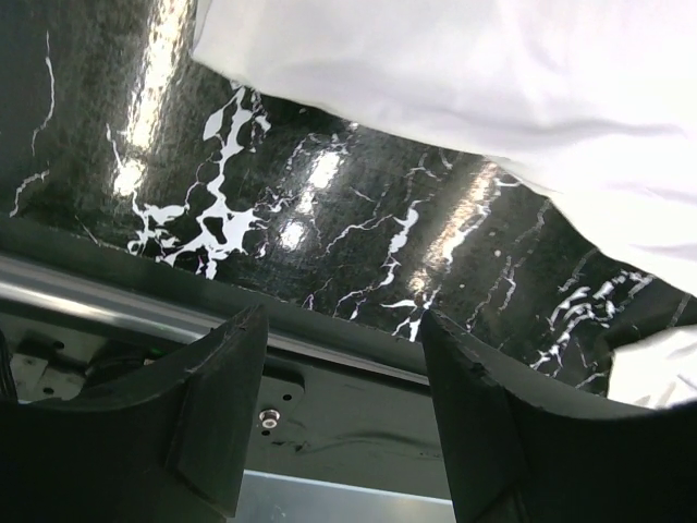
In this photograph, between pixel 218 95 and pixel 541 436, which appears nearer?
pixel 541 436

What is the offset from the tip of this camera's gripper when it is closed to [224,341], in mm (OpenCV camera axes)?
(-30, 0, -41)

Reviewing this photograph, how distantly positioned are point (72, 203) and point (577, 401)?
8.99 inches

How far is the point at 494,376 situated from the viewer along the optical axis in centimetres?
8.8

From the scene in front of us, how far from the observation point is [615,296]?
11.68 inches

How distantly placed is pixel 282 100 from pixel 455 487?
6.71 inches

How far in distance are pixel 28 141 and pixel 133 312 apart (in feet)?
0.35

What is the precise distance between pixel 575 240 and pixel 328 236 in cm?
15.6

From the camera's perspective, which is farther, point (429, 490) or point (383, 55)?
point (429, 490)

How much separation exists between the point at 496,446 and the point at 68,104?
0.693 ft

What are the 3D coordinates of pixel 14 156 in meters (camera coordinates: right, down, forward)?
(-0.153, -0.050, 0.192)

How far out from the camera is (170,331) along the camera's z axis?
25.9 cm

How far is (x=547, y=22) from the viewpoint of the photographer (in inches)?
7.44

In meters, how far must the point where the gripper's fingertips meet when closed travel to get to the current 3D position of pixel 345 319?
0.12

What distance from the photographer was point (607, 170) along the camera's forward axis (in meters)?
0.23

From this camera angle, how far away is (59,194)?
20.4cm

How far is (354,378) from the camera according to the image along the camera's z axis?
302mm

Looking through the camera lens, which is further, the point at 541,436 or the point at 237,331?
the point at 237,331

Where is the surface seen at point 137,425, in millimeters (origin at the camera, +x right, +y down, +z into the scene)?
(-31, 23, 61)

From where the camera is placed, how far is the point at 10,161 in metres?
0.19

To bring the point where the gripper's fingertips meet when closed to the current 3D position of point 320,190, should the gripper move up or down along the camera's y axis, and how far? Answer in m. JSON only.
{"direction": "up", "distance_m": 0.059}

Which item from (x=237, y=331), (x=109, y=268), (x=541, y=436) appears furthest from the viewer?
(x=109, y=268)

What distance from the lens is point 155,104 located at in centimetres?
18.9

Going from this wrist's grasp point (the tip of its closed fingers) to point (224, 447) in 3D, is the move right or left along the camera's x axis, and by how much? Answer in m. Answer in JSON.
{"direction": "left", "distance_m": 0.029}

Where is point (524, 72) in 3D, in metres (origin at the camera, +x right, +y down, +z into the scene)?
(0.082, -0.091, 0.198)

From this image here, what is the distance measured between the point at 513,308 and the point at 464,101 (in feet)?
0.49

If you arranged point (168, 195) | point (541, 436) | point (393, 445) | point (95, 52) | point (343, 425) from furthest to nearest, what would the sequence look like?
point (393, 445) → point (343, 425) → point (168, 195) → point (95, 52) → point (541, 436)
